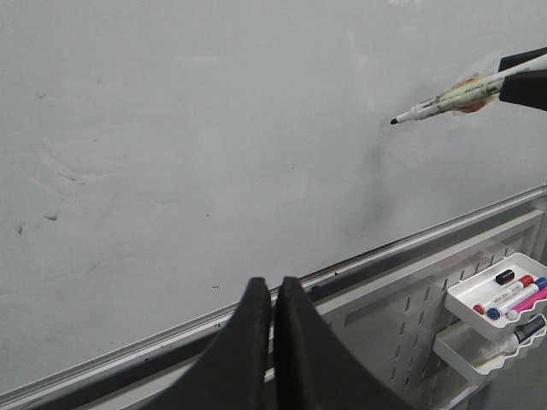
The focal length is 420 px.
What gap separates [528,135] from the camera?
565mm

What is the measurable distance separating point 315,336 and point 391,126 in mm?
346

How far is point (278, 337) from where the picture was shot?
97mm

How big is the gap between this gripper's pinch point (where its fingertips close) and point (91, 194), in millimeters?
188

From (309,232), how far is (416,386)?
1.454 ft

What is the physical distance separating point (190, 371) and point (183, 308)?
28.1 centimetres

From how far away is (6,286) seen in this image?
25.5 cm

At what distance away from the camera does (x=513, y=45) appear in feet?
1.53

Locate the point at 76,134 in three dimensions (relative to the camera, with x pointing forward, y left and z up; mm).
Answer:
(247, 115, 31)

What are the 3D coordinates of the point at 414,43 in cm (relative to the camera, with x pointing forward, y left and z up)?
(37.9, -12.6, 12.9)

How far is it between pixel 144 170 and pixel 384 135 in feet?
0.75

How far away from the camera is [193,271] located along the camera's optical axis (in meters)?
0.33

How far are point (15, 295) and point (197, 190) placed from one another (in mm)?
128

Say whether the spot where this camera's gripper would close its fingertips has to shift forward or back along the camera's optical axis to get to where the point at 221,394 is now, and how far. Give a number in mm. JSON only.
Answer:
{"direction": "back", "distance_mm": 53}

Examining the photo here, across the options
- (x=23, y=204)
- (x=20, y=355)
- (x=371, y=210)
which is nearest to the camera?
(x=23, y=204)

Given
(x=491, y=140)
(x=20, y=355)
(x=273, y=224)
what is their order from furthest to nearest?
(x=491, y=140), (x=273, y=224), (x=20, y=355)

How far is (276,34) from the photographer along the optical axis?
29.7cm

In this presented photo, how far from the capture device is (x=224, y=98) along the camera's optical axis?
11.47 inches

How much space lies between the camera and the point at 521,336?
64.1 centimetres

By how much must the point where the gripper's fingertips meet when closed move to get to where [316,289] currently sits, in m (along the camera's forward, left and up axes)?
(0.304, -0.043, -0.068)

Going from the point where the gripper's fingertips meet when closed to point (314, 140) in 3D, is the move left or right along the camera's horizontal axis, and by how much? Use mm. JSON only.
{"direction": "right", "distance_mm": 35}

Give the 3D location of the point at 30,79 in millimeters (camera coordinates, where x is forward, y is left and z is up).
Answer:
(225, 129, 57)

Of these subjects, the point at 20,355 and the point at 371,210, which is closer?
the point at 20,355

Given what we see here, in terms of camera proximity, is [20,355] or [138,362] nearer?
[20,355]

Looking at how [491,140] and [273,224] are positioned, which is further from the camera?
[491,140]

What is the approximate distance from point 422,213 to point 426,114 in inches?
6.31

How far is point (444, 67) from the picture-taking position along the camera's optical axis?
413 mm
